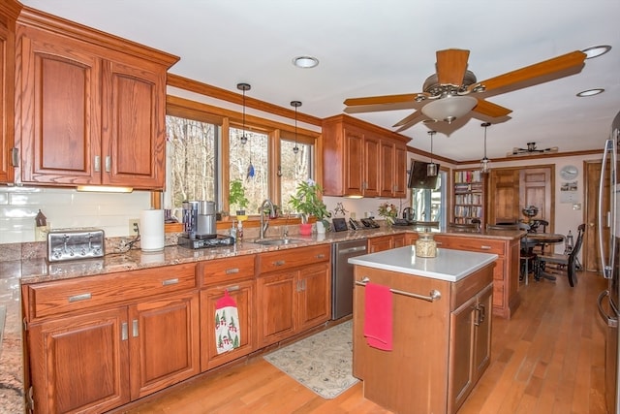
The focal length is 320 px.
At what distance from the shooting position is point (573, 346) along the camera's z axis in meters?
2.88

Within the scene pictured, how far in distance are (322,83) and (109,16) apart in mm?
1614

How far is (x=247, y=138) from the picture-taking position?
3.46m

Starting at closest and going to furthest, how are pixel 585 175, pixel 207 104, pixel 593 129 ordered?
pixel 207 104
pixel 593 129
pixel 585 175

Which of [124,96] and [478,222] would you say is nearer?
[124,96]

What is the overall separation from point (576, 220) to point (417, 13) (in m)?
6.52

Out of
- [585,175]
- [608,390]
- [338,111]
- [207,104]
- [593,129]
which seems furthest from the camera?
[585,175]

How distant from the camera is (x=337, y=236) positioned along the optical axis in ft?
11.7

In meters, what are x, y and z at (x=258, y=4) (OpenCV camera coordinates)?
(-0.28, -1.08, 1.71)

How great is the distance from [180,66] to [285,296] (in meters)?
2.05

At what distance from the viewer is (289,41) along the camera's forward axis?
6.91 feet

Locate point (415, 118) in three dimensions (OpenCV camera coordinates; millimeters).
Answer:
(886, -743, 2693)

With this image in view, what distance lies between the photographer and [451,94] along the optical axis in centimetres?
198

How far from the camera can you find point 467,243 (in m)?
3.93

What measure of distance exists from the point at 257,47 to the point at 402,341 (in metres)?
2.12

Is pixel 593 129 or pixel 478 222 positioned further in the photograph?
pixel 478 222

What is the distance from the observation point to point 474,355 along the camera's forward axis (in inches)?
79.4

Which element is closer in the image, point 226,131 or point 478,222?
point 226,131

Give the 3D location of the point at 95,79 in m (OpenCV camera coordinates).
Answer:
(-1.37, -0.82, 2.04)

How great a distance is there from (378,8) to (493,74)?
1.40m

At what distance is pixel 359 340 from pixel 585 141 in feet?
18.0

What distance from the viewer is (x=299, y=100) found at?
330 centimetres

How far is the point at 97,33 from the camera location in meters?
1.99
